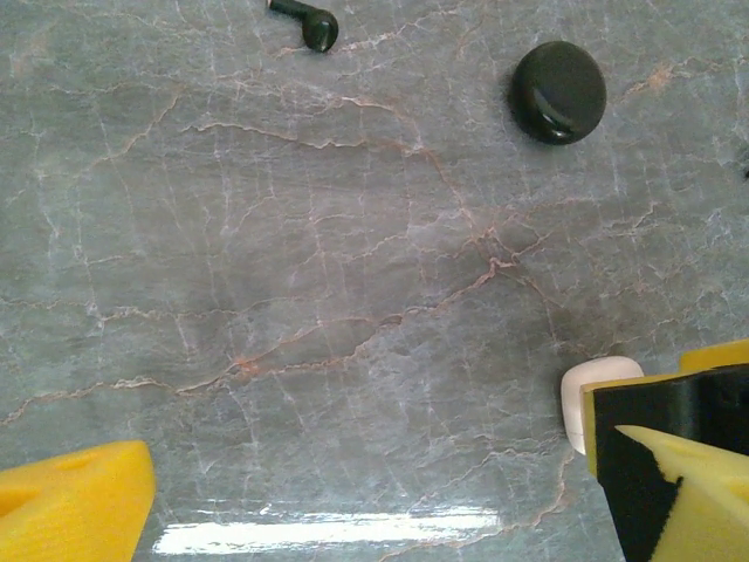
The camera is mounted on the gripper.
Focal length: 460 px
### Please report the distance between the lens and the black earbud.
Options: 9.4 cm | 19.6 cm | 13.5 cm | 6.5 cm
19.6 cm

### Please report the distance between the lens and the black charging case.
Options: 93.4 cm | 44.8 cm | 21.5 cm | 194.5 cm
21.5 cm

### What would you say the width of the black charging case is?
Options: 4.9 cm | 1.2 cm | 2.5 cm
4.9 cm

